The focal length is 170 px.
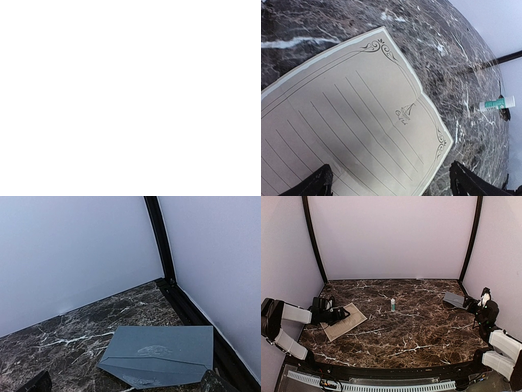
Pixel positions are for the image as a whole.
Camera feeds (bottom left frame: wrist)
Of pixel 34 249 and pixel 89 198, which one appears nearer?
pixel 89 198

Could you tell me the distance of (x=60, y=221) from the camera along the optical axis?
0.447 meters

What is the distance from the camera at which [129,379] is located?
264mm

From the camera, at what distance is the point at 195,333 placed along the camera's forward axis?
0.326 meters

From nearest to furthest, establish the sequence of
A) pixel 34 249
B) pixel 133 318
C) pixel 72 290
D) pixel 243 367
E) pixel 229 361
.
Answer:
pixel 243 367 < pixel 229 361 < pixel 133 318 < pixel 34 249 < pixel 72 290

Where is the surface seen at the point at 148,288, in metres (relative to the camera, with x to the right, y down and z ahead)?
(0.055, -0.016, 0.526)

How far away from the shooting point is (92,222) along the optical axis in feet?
1.536

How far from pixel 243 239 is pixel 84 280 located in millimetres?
461

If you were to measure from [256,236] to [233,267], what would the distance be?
0.255ft

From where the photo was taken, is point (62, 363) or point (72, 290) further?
point (72, 290)

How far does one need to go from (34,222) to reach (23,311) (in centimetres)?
31.7

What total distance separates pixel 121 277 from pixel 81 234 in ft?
0.610

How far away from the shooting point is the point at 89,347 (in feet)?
1.272

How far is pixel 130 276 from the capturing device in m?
0.570

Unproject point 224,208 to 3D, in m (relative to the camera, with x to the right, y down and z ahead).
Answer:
(0.133, -0.119, 0.202)

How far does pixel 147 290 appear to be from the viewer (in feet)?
1.700

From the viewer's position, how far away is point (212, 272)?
0.310 metres
